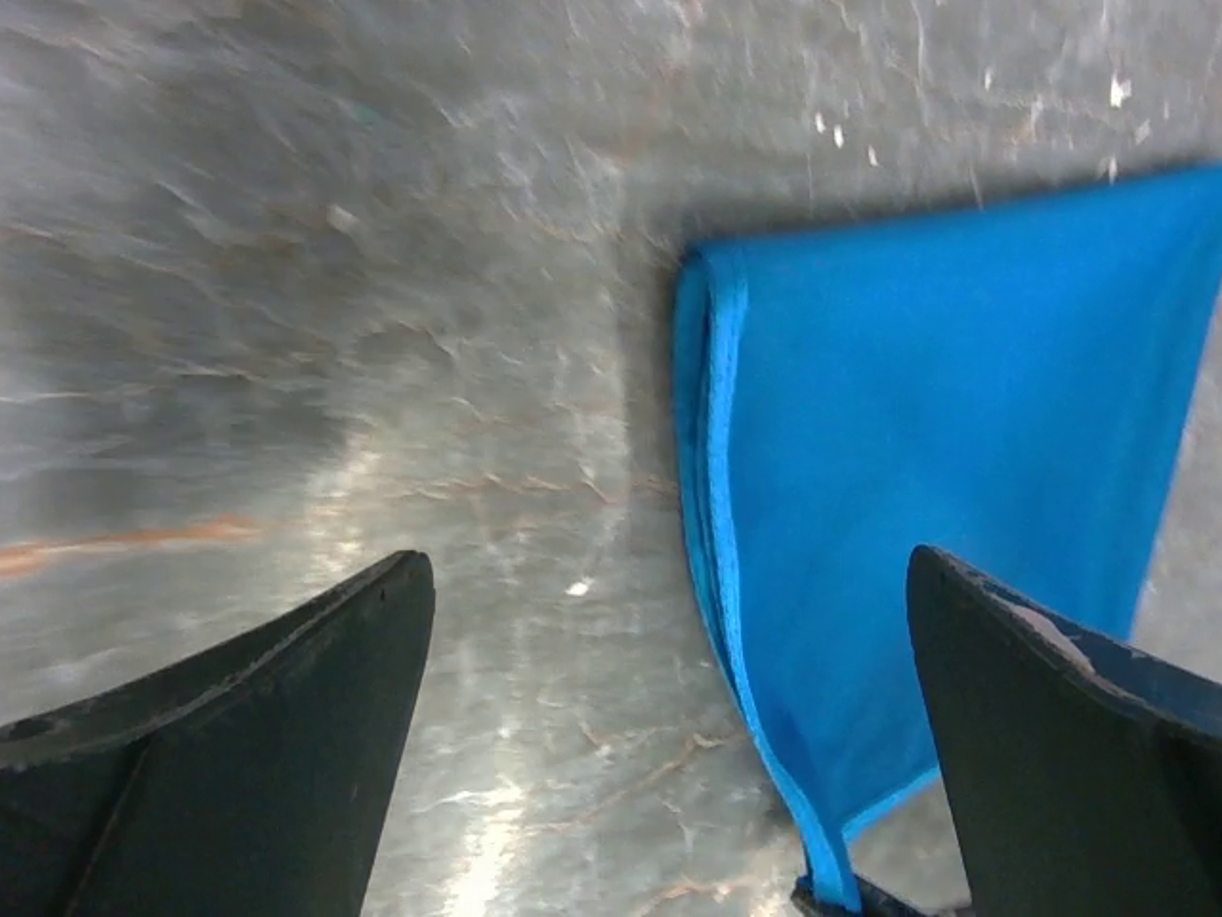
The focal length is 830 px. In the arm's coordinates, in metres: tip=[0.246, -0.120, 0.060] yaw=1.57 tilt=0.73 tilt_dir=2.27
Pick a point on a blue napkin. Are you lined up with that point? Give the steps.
Blue napkin: at (934, 363)
Going straight down, the gripper lands at: (527, 455)
Offset right in the image: about 0.128 m
Offset up in the image: about 0.001 m
Image right, in the arm's axes = (cos(yaw), sin(yaw)) = (cos(1.57), sin(1.57)) = (0.001, 1.000)
Image up, in the arm's axes = (-sin(yaw), cos(yaw)) = (-1.000, 0.001)
Move = offset right * image right + offset up * image up = 0.128 * (0.001, 1.000) + 0.001 * (-1.000, 0.001) = (-0.001, 0.128) m
Goal = tip + move = (0.246, -0.120) + (-0.001, 0.128) = (0.245, 0.008) m
Distance to move = sqrt((-0.001)^2 + 0.128^2) = 0.128 m
Lined up (within 0.02 m)? 0.128 >= 0.02, so no
